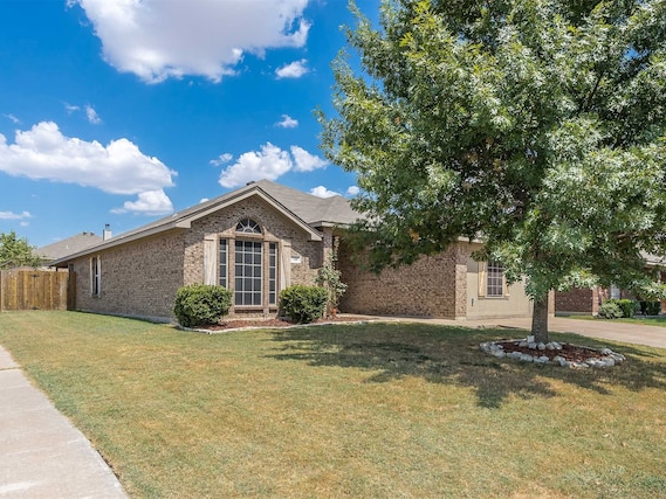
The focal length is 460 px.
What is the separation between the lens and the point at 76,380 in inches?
255

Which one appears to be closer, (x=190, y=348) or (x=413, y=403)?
(x=413, y=403)

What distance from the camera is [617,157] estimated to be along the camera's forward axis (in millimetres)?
6289

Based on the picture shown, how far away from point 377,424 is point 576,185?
400cm

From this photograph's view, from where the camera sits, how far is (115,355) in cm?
842

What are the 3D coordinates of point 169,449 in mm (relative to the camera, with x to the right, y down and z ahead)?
(-1435, 1752, 3986)

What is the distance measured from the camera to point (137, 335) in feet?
36.8

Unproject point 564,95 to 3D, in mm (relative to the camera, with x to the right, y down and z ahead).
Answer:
(3543, -2364, 7133)

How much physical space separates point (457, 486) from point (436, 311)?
13888mm

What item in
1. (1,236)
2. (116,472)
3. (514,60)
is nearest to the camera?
(116,472)

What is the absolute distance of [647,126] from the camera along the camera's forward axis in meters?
7.45

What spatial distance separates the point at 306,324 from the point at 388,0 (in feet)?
29.6

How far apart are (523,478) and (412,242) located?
21.5ft

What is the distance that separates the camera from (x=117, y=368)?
7.27 m

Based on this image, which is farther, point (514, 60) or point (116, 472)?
point (514, 60)

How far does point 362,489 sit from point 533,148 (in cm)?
601

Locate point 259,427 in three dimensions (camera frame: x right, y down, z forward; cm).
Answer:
(-75, 180, 463)

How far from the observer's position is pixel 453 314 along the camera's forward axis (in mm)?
16497

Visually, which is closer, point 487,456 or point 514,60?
point 487,456

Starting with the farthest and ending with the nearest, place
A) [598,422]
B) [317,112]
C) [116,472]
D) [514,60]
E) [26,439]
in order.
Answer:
[317,112], [514,60], [598,422], [26,439], [116,472]

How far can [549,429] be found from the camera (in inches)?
192

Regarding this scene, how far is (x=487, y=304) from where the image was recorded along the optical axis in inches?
700

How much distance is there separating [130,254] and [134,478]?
15.2 meters
